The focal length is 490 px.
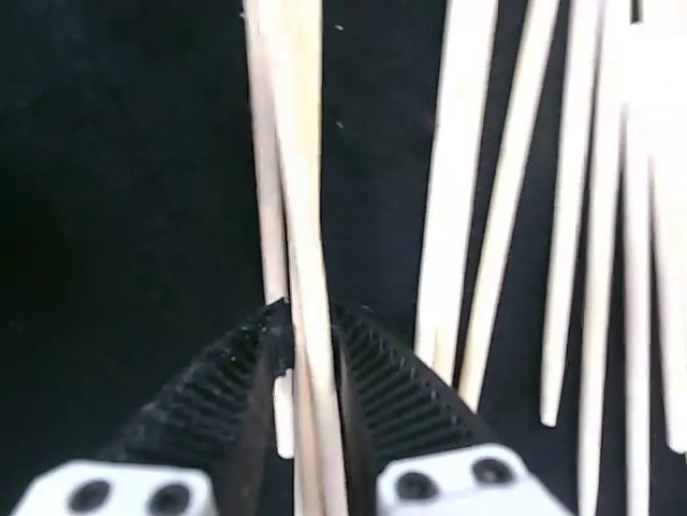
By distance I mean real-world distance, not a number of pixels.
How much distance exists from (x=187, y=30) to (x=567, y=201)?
108mm

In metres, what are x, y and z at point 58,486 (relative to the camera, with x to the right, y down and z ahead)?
(-0.041, 0.034, 0.071)

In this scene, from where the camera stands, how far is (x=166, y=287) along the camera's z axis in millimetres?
134

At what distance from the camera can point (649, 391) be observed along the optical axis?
0.145 meters

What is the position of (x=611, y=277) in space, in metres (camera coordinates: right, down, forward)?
(0.077, 0.007, 0.138)

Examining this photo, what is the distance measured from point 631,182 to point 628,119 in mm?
16

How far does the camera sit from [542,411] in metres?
0.144

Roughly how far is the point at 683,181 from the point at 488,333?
2.60 inches

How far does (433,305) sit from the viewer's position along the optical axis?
5.33 inches

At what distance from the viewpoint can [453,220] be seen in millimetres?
132

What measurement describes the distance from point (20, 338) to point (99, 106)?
6.8 cm

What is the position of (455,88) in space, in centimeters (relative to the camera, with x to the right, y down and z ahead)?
(3.1, -4.2, 12.6)

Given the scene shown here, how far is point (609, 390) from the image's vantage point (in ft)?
0.475

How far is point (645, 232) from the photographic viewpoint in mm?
134

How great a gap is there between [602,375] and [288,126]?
114mm

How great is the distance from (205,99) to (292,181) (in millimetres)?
35

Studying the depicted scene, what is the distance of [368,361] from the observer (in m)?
0.108

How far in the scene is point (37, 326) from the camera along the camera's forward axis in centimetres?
13.5
